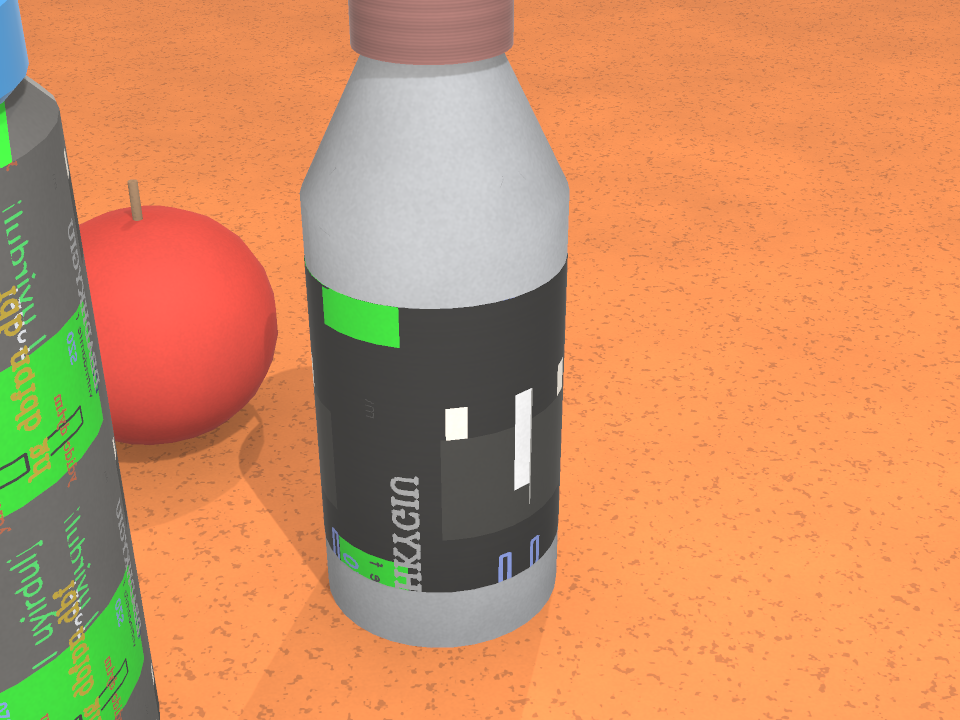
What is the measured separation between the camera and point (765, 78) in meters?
0.635

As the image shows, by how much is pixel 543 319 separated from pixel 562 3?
0.575 meters

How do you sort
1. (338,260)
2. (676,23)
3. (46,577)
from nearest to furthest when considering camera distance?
(46,577) → (338,260) → (676,23)

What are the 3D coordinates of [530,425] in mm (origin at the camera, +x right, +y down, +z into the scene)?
(10, 13, 251)

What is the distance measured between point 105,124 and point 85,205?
9.9cm

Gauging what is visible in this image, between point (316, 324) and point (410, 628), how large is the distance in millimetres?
69

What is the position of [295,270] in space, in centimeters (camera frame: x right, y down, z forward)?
(-6.4, -3.1, 43.5)

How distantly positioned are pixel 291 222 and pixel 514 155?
257 millimetres

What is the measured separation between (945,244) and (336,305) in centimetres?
29.3

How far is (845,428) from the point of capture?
1.132 ft

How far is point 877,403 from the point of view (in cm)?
35.7

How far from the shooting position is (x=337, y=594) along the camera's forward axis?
10.97 inches

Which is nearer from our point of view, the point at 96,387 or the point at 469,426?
the point at 96,387

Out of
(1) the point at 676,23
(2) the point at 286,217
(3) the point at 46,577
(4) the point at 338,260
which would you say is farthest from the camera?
(1) the point at 676,23

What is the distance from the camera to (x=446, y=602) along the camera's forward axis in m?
0.263

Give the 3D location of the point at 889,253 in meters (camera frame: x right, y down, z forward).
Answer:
(0.145, -0.038, 0.447)

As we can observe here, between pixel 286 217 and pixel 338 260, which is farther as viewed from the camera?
pixel 286 217

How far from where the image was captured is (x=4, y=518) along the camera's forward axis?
0.590 feet

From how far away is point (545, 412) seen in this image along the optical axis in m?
0.254

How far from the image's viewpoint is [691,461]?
0.331 meters

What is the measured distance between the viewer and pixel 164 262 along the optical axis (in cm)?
30.8

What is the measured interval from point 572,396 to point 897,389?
0.094 metres

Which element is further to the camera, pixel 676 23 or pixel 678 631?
pixel 676 23
